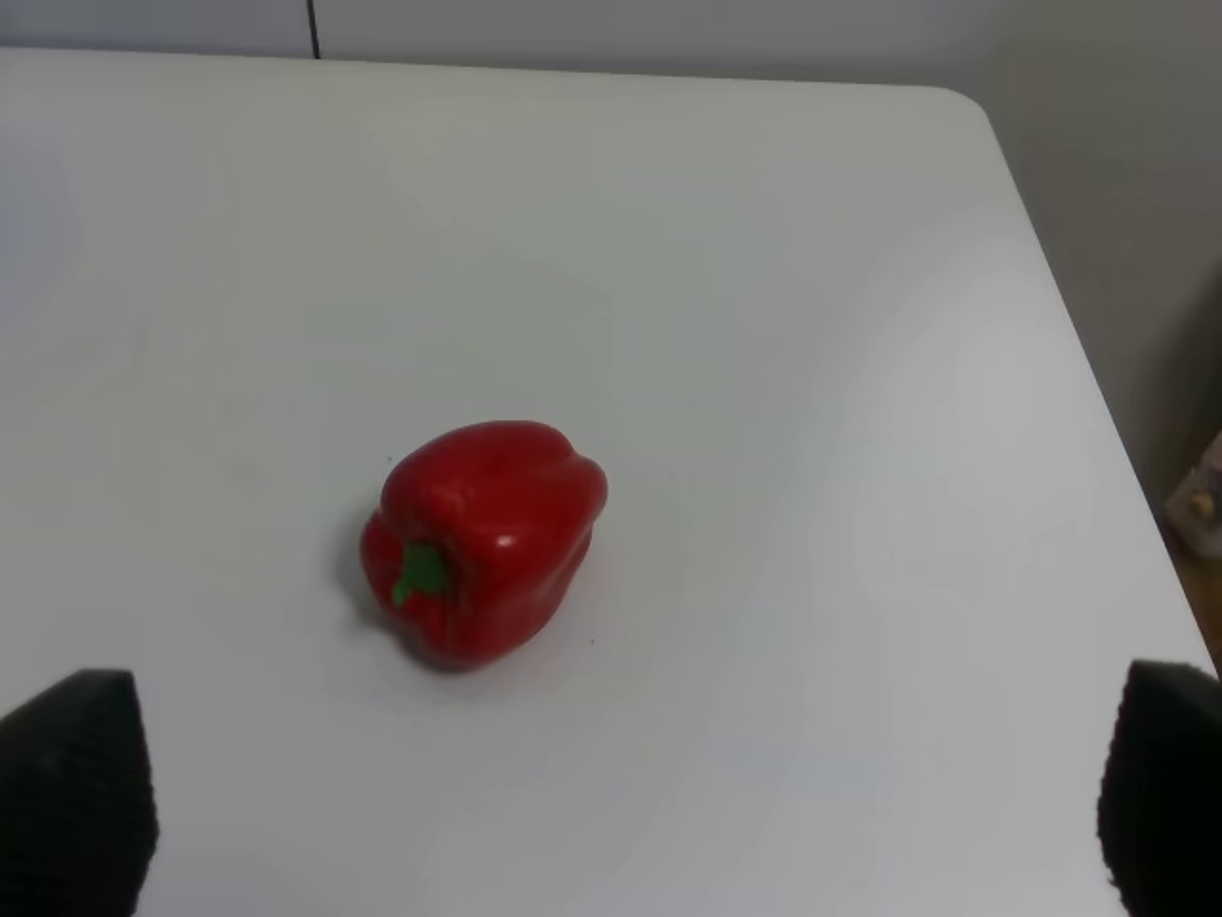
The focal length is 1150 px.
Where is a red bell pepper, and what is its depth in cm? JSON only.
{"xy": [487, 543], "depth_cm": 36.7}
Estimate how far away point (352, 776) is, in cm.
37.8
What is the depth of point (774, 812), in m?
0.381
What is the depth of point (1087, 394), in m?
0.522
